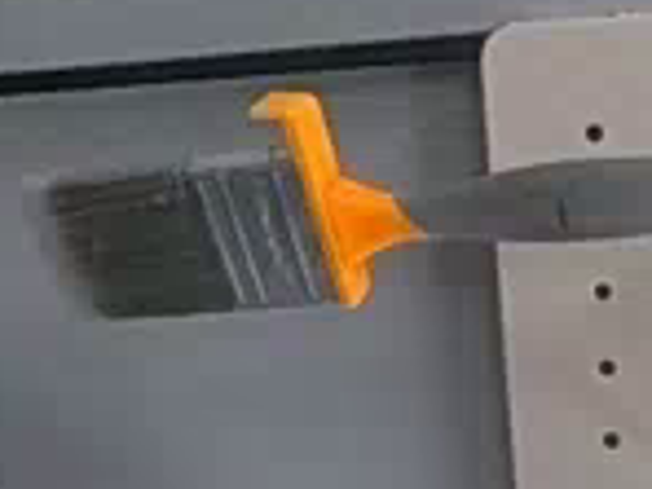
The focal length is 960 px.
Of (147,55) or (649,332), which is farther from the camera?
(147,55)

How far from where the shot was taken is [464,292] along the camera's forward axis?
0.392 m

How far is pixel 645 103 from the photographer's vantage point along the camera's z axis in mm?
328

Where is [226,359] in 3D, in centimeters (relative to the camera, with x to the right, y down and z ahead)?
(-4.0, 5.0, 43.4)

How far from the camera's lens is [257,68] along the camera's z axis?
1.276 feet

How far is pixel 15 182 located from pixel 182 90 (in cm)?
8.9

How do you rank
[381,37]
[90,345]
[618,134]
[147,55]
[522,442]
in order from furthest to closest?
1. [90,345]
2. [147,55]
3. [381,37]
4. [522,442]
5. [618,134]

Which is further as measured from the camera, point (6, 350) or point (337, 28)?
point (6, 350)

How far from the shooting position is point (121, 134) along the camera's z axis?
43.6 centimetres

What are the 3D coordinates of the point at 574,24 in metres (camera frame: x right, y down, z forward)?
(0.087, -0.078, 0.335)

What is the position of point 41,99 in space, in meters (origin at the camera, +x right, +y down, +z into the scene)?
(-0.113, -0.059, 0.445)

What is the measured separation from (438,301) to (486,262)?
0.027 metres

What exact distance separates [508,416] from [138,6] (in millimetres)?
223

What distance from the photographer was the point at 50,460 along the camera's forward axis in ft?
1.561

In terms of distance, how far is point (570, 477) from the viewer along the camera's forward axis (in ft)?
1.170

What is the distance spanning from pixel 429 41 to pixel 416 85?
27mm

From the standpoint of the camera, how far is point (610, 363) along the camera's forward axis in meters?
0.345

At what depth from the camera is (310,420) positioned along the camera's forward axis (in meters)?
0.425

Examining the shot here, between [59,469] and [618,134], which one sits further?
[59,469]

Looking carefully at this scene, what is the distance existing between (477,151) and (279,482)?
0.172 metres

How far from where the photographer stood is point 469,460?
0.401 metres

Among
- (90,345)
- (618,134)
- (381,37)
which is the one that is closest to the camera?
(618,134)

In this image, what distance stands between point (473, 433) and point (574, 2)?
180 mm
